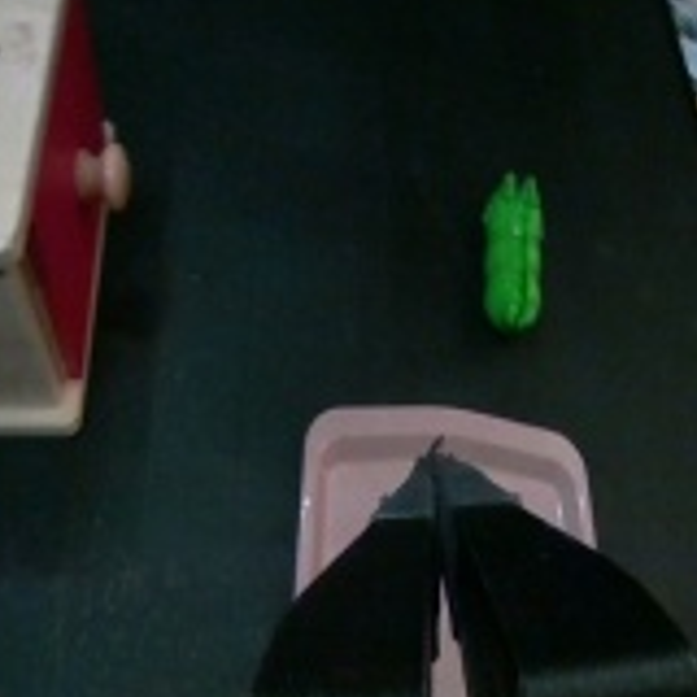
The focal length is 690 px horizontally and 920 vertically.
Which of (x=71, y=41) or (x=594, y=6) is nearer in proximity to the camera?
(x=71, y=41)

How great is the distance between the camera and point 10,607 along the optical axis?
0.981ft

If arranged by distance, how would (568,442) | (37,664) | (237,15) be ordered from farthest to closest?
(237,15) > (568,442) > (37,664)

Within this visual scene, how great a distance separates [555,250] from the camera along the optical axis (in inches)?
16.26

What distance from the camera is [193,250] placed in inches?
15.03

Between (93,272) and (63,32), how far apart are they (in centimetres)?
9.0

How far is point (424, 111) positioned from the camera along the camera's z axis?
0.45 meters

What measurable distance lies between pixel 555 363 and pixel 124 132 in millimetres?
265

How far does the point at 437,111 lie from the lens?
0.45 m

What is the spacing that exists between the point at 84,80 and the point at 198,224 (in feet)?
0.27

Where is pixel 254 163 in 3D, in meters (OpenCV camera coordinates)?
(-0.054, -0.081, 0.412)

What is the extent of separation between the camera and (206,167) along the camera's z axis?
1.331 feet

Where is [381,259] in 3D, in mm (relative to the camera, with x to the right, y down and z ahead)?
(19, -38, 395)

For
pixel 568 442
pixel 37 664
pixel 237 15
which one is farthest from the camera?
pixel 237 15

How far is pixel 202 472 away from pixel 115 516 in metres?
0.04

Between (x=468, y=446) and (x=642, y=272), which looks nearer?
(x=468, y=446)

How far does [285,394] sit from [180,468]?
5.7 cm

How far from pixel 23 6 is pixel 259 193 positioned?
140 millimetres

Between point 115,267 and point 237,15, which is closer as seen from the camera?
point 115,267

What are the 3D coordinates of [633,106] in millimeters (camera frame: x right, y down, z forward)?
(206, -131, 477)

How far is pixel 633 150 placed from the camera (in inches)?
18.07

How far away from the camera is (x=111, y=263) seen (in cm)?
37.2

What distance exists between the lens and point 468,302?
15.34 inches
